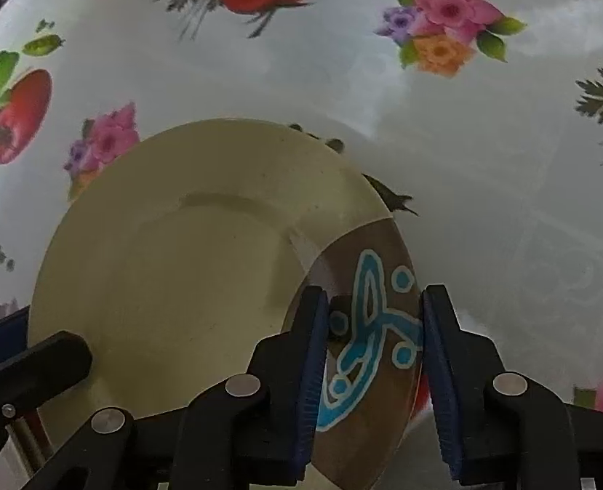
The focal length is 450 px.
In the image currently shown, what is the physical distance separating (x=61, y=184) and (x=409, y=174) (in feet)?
0.56

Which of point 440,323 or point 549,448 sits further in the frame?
point 440,323

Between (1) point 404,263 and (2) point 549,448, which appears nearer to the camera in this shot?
(2) point 549,448

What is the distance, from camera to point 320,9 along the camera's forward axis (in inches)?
7.21

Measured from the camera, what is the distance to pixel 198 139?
0.501 feet

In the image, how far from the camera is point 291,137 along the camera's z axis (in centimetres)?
14.0

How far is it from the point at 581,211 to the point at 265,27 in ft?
0.51

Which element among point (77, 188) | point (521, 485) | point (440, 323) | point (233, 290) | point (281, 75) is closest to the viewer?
point (521, 485)

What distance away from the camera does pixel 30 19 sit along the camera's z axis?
0.900 feet

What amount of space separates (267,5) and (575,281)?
0.18 meters

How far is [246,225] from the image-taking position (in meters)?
0.15

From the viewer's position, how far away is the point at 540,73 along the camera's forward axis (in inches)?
5.67

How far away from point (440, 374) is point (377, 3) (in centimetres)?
15.9

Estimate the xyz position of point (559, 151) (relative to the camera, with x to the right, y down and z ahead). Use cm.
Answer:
(9.0, -3.1, 13.6)

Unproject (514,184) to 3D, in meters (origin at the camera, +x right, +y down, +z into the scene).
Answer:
(0.072, -0.019, 0.138)

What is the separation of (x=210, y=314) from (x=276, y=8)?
142mm

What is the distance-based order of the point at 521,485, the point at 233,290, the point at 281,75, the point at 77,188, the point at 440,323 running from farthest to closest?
the point at 77,188 > the point at 281,75 > the point at 233,290 > the point at 440,323 > the point at 521,485

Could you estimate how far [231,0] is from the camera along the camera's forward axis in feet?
0.66

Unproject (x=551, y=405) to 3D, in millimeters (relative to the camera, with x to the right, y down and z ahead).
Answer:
(43, 31, 68)

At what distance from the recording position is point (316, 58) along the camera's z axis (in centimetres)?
17.6

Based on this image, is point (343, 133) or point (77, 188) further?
point (77, 188)

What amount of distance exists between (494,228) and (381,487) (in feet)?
0.31

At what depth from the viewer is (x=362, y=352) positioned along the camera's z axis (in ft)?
0.39
